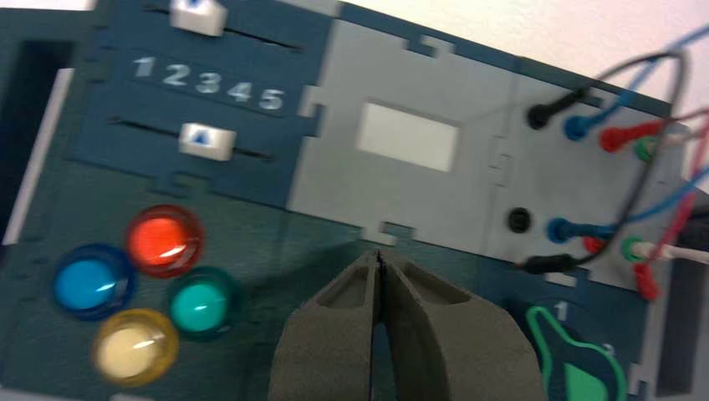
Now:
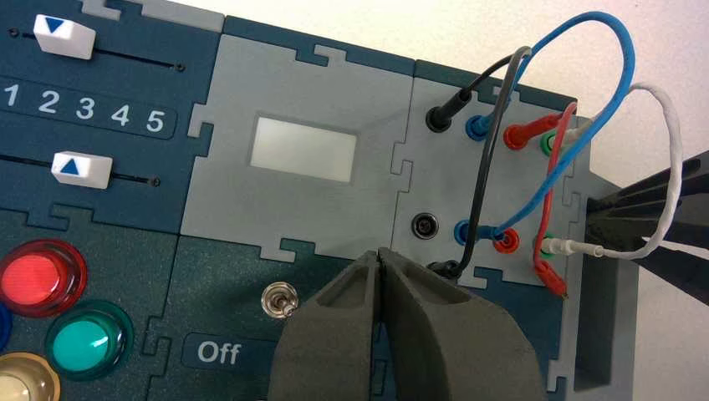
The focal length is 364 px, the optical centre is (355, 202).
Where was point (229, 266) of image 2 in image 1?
[333, 245]
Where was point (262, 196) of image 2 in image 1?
[367, 179]
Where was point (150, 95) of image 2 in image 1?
[267, 74]
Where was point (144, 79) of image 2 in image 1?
[263, 58]
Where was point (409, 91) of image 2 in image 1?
[512, 87]
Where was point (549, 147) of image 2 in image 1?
[648, 153]
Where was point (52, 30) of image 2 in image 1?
[187, 5]
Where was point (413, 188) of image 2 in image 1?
[510, 182]
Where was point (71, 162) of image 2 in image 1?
[203, 133]
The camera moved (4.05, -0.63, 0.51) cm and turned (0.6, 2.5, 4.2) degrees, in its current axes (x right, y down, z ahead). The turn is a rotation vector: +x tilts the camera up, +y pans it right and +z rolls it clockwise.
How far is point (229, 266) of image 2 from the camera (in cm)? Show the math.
Match in image 1: (333, 245)
Lens distortion: small
Without the rotation = (333, 245) rotated by (-0.6, -2.5, -4.2) degrees = (320, 251)
Shift in x = 320 - 229 = 91 px
Pixels from centre = 320 - 355 = -35 px
Depth = (focal length * move right - pixels from centre * move ahead) / shift = (364 * 4.05 - (-35) * 0.51) / 91 = (1474.2 - (-17.85)) / 91 = 1492.05 / 91 = 16.4 cm
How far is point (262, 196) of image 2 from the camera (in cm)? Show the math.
Match in image 1: (367, 179)
Lens distortion: small
Without the rotation = (367, 179) rotated by (-0.6, -2.5, -4.2) degrees = (350, 183)
Shift in x = 350 - 262 = 88 px
Pixels from centre = 350 - 355 = -5 px
Depth = (focal length * move right - pixels from centre * move ahead) / shift = (364 * 4.05 - (-5) * 0.51) / 88 = (1474.2 - (-2.55)) / 88 = 1476.75 / 88 = 16.8 cm
